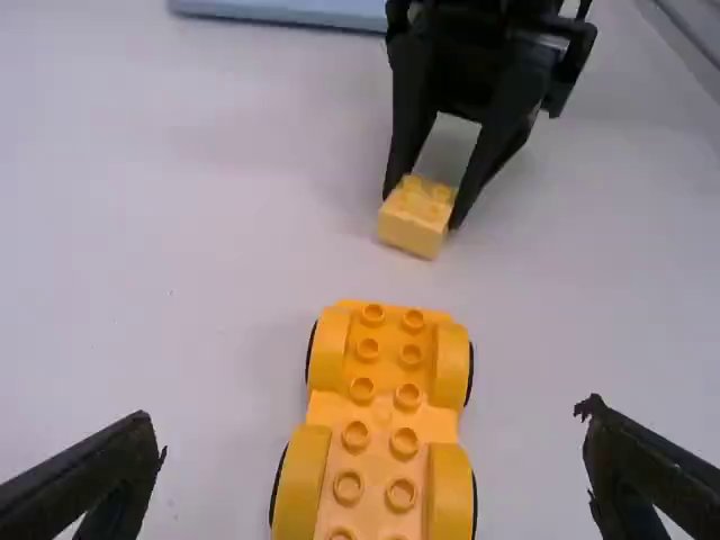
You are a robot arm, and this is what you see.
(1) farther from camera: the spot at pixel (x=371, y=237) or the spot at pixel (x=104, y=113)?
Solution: It would be the spot at pixel (x=104, y=113).
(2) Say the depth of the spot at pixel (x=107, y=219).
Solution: That's 9.0 inches.
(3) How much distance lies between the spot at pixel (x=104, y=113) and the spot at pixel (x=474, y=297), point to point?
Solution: My estimate is 10.7 inches.
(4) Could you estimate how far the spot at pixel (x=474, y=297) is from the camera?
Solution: Close to 8.4 inches.
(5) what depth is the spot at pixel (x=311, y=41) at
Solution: It's roughly 15.3 inches from the lens.
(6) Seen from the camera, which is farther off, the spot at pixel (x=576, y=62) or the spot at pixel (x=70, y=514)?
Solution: The spot at pixel (x=576, y=62) lies farther out.
